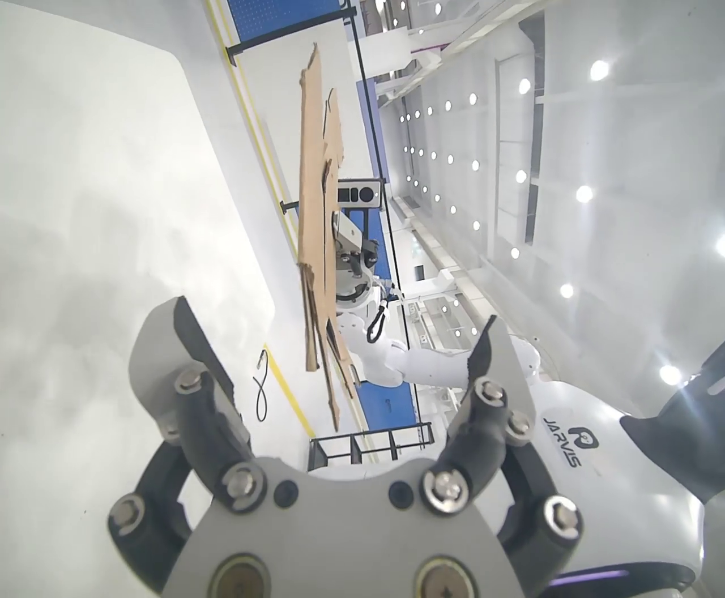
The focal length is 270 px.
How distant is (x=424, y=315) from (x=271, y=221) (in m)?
4.465

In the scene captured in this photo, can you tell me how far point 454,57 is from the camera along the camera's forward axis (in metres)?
5.243

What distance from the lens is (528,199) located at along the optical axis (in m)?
4.535

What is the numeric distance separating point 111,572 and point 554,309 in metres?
5.576

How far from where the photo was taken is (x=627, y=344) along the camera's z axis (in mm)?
3311

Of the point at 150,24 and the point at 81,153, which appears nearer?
the point at 81,153

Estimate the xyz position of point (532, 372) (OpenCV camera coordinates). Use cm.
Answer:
(36.4, 13.5, 51.8)

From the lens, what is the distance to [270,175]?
2.895m

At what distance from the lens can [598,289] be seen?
359.5 cm

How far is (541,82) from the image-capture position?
375.0cm

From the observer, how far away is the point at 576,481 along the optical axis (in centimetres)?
30.0

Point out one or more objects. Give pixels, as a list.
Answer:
- carton (316, 225)

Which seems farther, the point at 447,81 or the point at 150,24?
the point at 447,81

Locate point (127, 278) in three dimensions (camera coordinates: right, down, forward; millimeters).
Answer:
(-260, -30, 311)

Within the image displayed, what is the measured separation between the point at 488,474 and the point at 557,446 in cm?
39.1

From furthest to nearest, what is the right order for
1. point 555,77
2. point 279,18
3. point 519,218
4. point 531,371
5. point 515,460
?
1. point 519,218
2. point 555,77
3. point 279,18
4. point 531,371
5. point 515,460

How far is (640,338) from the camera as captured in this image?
3.147 meters

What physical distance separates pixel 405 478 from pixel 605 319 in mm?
5010
